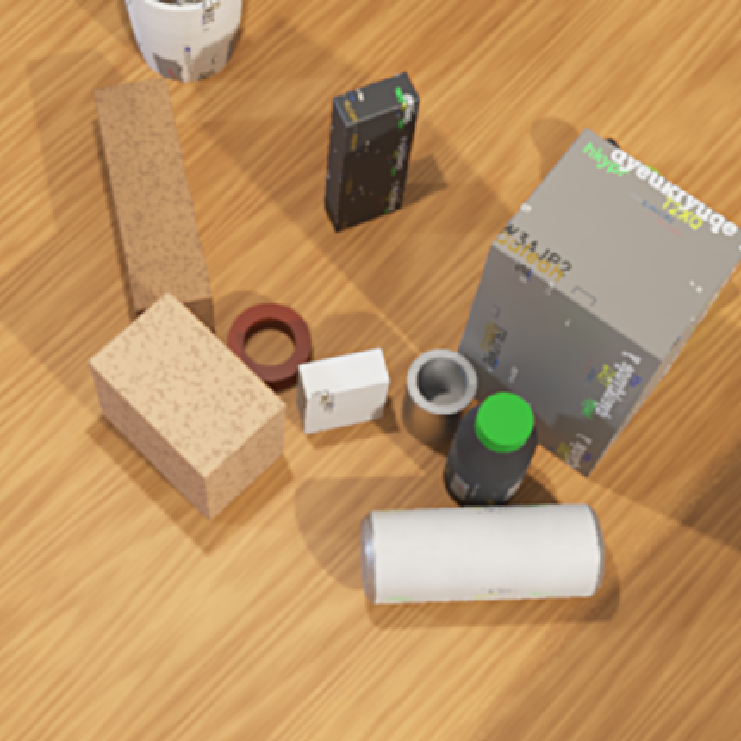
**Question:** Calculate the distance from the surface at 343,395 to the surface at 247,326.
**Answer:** 9 cm

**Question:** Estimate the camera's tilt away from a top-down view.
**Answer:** 22 deg

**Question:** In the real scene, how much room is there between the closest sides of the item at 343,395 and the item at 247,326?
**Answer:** 1 cm

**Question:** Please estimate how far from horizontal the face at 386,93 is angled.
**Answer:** 0 deg

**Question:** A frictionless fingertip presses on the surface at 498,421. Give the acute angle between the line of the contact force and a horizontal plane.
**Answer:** 90 deg

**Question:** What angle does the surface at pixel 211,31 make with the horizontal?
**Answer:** 87 deg

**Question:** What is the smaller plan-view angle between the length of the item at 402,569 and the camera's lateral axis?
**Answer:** 3 deg

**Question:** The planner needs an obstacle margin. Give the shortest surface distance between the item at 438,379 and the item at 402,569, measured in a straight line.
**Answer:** 5 cm

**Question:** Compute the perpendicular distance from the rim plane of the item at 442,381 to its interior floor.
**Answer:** 5 cm

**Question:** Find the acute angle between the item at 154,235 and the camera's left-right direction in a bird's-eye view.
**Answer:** 77 deg

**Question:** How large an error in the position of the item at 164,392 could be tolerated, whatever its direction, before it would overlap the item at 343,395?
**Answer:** 2 cm

